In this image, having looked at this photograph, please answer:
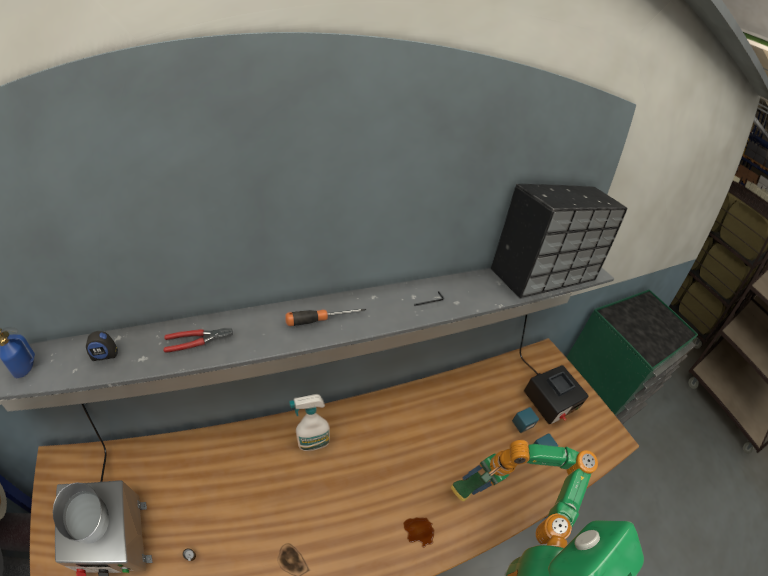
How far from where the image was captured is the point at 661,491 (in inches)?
68.84

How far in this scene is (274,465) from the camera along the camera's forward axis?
3.410 ft

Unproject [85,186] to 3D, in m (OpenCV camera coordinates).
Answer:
(-0.597, -0.203, 0.539)

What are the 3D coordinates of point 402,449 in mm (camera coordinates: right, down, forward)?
(62, 543, 1145)

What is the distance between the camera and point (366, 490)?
1014 millimetres

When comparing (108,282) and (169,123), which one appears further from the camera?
(108,282)

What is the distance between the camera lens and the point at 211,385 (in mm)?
1026

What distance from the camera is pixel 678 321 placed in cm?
172.4

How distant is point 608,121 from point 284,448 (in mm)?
1521

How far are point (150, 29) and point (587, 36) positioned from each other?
1079mm

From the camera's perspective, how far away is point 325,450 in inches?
43.73

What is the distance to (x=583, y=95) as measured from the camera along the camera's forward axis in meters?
0.858

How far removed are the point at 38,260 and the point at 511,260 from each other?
1.259 metres

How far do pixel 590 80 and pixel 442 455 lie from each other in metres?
1.299

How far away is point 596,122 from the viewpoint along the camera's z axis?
3.082 ft

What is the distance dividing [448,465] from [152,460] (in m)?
1.002

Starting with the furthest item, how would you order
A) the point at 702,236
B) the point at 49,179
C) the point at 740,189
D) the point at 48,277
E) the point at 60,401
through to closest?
the point at 740,189
the point at 702,236
the point at 60,401
the point at 48,277
the point at 49,179

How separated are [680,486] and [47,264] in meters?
3.497

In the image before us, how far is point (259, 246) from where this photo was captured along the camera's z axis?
2.611 feet

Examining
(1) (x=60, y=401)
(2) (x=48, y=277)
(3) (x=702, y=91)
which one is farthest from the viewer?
(3) (x=702, y=91)

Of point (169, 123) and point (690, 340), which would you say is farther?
point (690, 340)

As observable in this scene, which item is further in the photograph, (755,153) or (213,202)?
(755,153)

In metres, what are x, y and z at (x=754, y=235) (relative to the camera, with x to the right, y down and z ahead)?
(3.549, -0.503, 2.174)
